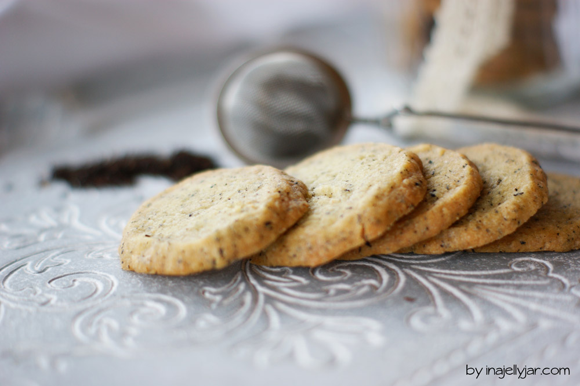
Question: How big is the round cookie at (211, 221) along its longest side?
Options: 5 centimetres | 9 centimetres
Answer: 5 centimetres

